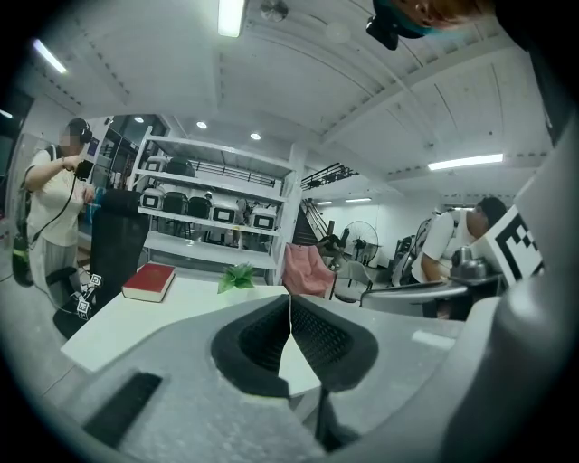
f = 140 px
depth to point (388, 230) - 4.02 m
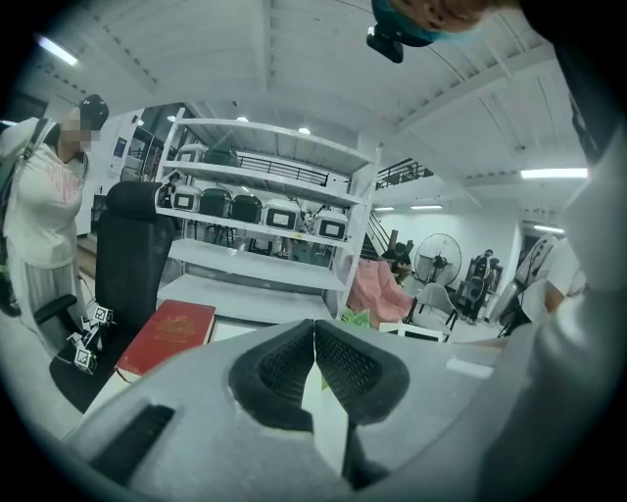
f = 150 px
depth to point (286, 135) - 1.11 m
